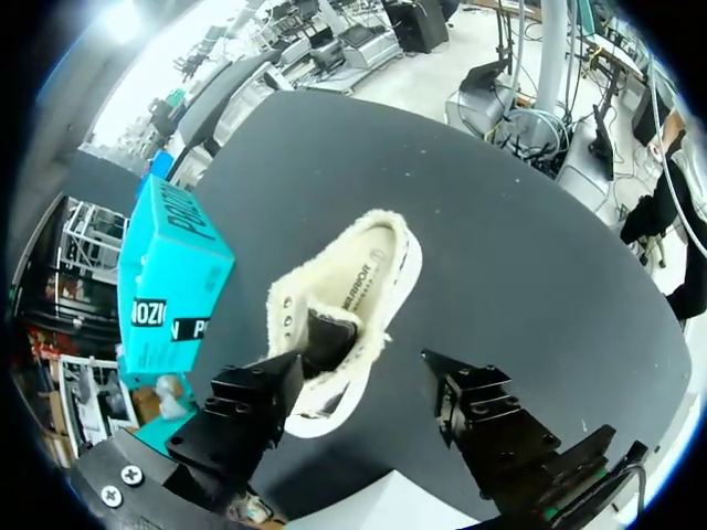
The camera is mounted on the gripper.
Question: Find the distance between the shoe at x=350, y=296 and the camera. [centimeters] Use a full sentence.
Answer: The estimated depth of the shoe at x=350, y=296 from the camera is 24.0 centimeters.

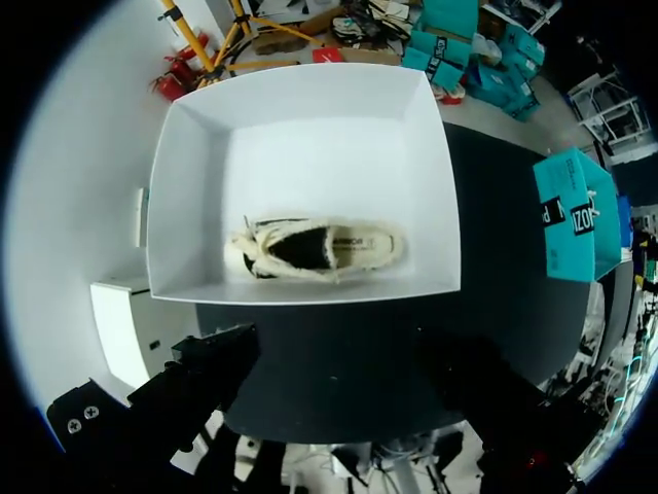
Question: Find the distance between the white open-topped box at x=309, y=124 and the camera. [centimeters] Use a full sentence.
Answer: The estimated depth of the white open-topped box at x=309, y=124 from the camera is 34.0 centimeters.

